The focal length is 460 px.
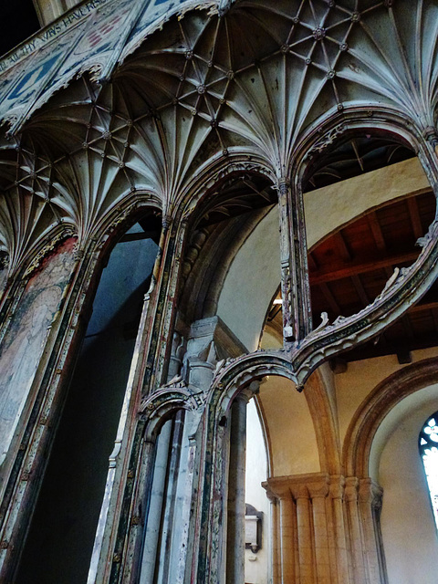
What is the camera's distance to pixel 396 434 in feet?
34.7

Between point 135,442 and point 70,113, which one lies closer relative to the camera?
point 135,442

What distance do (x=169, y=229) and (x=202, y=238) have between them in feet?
2.34

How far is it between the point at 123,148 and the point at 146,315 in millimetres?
2448

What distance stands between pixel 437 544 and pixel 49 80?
1070 cm

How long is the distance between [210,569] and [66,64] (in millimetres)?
6022

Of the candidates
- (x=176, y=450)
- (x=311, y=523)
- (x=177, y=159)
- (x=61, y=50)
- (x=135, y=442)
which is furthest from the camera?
(x=311, y=523)

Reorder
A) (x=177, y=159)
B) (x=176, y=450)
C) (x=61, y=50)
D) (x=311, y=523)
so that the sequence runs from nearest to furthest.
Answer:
(x=176, y=450)
(x=177, y=159)
(x=61, y=50)
(x=311, y=523)

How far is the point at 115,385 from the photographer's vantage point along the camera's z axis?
18.6 feet

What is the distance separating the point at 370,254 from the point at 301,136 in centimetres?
379

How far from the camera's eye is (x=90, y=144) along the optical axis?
5773mm

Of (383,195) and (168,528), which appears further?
(383,195)

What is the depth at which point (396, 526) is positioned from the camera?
9508 mm

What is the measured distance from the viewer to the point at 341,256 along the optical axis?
7.97 metres

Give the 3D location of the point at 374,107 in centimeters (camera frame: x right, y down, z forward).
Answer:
(147, -175, 432)

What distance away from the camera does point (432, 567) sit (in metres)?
8.93

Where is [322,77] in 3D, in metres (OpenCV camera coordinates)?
(1.07, -2.21, 4.70)

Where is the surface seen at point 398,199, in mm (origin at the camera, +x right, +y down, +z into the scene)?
(2259, -1167, 5742)

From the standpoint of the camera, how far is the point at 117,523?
3.33m

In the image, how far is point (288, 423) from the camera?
981 centimetres

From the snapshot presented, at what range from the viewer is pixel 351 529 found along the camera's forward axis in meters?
8.72

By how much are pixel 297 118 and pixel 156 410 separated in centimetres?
327

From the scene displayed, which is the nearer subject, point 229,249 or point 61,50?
point 229,249
